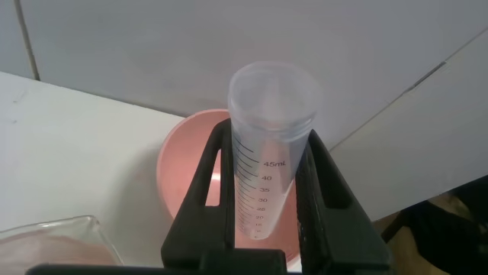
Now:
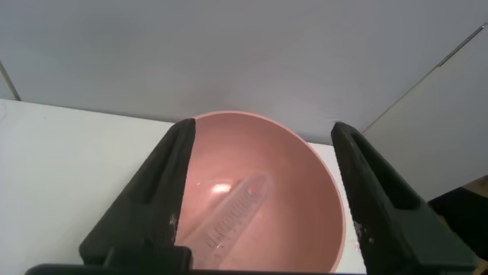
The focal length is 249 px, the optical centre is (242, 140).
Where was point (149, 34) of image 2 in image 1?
[165, 36]
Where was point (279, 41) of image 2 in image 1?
[276, 54]
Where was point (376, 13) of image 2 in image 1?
[359, 40]
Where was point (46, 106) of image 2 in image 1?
[63, 88]
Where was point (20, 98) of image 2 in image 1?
[39, 78]
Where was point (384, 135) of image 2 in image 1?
[361, 145]
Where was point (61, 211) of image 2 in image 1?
[73, 182]
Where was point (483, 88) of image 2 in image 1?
[445, 112]
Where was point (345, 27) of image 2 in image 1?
[333, 48]
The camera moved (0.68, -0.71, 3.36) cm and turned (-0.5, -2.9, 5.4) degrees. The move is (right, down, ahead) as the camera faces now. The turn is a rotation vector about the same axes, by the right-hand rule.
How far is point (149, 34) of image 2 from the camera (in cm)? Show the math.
Match in image 1: (165, 36)
Lens distortion: small
Without the rotation = (165, 36) rotated by (0.5, 2.9, -5.4) degrees = (169, 42)
Disparity in x = 169 − 149 = 20 px
Pixels from centre = 169 − 242 = -73 px
Depth = (focal length × move right − pixels from centre × move ahead) / disparity = (249 × 0.68 − (-73) × 3.36) / 20 = (169.32 − (-245.28)) / 20 = 414.6 / 20 = 20.7 cm
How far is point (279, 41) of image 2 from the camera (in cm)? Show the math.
Match in image 1: (276, 54)
Lens distortion: small
Without the rotation = (276, 54) rotated by (0.5, 2.9, -5.4) degrees = (281, 47)
Disparity in y = 47 − 41 = 6 px, too small to triangulate
Estimated depth ≈ 21.6 cm
